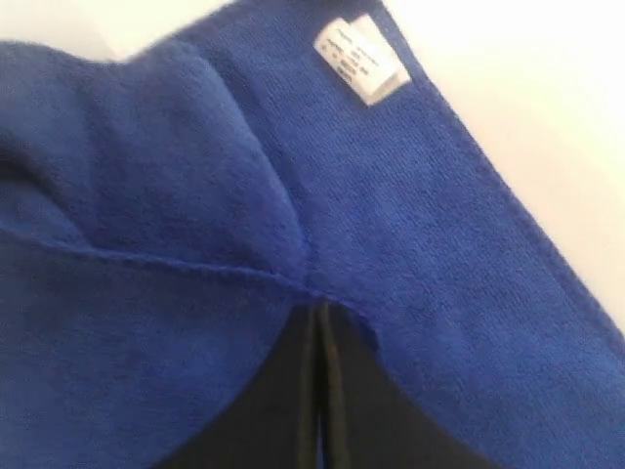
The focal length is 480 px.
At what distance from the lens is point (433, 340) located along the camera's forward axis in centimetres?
12.6

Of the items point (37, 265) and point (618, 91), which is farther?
point (618, 91)

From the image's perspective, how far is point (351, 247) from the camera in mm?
133

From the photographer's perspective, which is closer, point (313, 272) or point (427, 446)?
point (427, 446)

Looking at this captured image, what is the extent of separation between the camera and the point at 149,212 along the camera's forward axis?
0.134 metres

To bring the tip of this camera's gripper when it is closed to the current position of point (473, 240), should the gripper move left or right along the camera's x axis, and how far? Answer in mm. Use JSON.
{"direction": "right", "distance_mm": 43}

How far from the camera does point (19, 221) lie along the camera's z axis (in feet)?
0.402

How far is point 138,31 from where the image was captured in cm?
16.5

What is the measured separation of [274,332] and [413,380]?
1.48 inches

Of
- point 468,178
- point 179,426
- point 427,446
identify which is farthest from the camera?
point 468,178

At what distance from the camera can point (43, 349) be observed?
0.380 ft

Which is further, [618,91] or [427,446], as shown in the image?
[618,91]

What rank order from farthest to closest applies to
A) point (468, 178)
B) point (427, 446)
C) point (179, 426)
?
point (468, 178)
point (179, 426)
point (427, 446)

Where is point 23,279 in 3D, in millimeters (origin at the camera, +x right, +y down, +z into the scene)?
(-70, 16, 118)

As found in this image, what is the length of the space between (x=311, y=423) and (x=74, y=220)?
0.090m

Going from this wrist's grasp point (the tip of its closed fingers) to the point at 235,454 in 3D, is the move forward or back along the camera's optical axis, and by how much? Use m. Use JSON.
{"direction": "back", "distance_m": 0.059}

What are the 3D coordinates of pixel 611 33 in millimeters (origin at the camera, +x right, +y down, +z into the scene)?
(95, -57, 154)

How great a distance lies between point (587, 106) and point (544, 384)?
83 millimetres

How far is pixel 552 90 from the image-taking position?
149 millimetres

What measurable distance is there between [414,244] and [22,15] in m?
0.159

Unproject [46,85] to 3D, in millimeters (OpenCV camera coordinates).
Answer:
(-75, -36, 137)

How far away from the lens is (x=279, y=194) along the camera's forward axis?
135 millimetres

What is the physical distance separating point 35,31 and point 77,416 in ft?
0.433

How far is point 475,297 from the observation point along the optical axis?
130 millimetres

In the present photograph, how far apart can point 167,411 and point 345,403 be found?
59 millimetres

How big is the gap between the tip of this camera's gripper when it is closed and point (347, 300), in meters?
0.015

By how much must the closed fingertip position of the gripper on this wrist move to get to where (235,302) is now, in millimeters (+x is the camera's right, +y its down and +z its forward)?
(-21, -9, 6)
